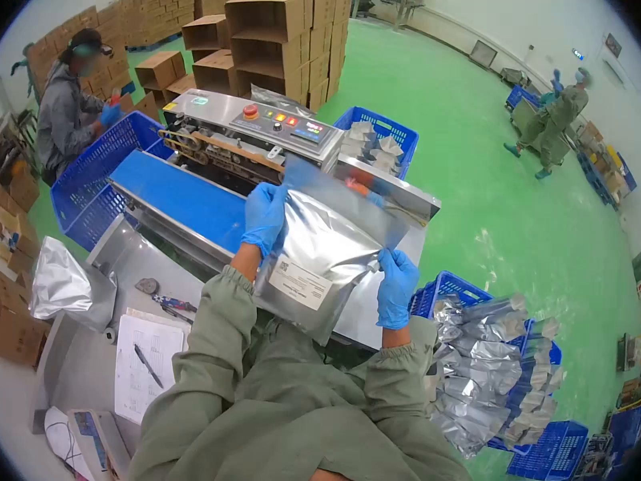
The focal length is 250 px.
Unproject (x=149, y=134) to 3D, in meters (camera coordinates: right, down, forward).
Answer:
(-0.769, -0.480, 0.835)

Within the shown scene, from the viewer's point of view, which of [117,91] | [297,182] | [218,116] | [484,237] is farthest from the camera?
[484,237]

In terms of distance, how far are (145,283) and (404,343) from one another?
2.191 feet

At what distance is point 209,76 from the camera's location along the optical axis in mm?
1187

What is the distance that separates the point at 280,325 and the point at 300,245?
0.403 metres

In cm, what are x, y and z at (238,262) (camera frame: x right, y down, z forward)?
(-12.7, 3.4, 36.7)

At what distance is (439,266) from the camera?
1316mm

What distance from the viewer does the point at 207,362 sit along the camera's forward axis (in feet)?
0.964

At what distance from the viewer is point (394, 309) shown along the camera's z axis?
1.228 ft

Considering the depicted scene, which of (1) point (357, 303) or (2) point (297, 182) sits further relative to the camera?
(1) point (357, 303)

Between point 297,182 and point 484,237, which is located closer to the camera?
point 297,182

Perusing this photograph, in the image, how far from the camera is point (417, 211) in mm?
799

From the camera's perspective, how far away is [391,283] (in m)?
0.376

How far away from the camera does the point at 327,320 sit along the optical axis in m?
0.425

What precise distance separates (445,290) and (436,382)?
370 mm

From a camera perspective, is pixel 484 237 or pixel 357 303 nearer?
pixel 357 303

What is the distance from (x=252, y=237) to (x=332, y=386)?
1.265ft

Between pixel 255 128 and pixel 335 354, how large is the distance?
899 millimetres

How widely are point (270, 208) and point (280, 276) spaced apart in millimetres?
115

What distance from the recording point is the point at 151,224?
2.159ft

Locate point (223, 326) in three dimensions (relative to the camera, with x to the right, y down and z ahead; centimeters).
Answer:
(-14.4, 12.8, 33.0)

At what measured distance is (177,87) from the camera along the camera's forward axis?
141.2 cm

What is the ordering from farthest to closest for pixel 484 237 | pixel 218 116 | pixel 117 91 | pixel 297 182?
pixel 484 237, pixel 117 91, pixel 218 116, pixel 297 182
